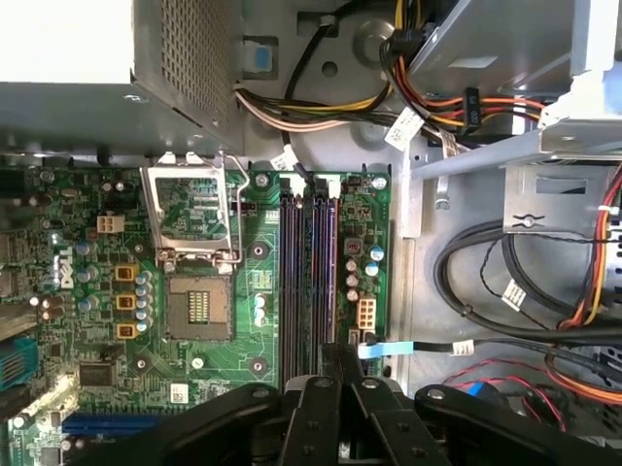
the processor socket how wide
Answer: 0.040 m
Could you estimate how far the processor socket is from the camera?
Answer: 0.242 m
